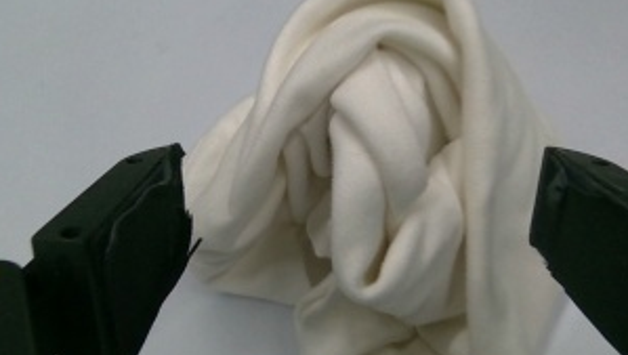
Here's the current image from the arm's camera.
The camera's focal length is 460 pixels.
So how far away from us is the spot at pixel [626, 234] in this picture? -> Around 2.8 inches
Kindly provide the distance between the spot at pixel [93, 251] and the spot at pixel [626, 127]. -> Around 8.1 inches
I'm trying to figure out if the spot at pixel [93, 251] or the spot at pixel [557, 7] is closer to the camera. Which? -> The spot at pixel [93, 251]
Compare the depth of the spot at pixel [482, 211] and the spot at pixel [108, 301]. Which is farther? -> The spot at pixel [482, 211]
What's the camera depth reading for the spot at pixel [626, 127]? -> Around 7.3 inches
